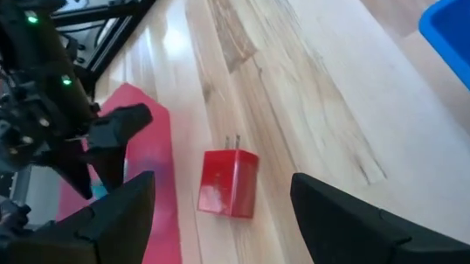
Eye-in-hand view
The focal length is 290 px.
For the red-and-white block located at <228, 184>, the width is 5cm.
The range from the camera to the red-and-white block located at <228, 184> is 24cm.
